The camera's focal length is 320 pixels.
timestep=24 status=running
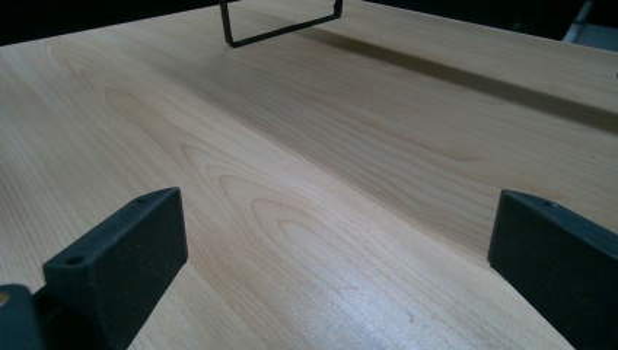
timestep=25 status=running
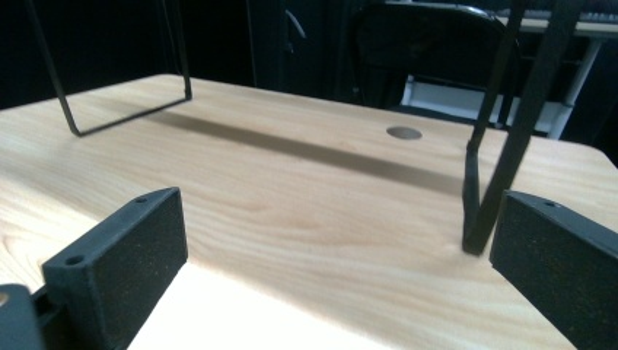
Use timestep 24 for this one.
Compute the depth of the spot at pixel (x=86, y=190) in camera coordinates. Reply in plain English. 26.2 centimetres from the camera.
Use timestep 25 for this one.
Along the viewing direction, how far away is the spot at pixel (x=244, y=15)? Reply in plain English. It's about 147.0 centimetres away.
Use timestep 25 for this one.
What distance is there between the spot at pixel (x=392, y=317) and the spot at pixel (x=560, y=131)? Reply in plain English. Straight line: 183.7 centimetres.
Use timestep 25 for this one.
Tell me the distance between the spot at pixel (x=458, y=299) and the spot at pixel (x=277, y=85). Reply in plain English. They're about 163.7 centimetres apart.
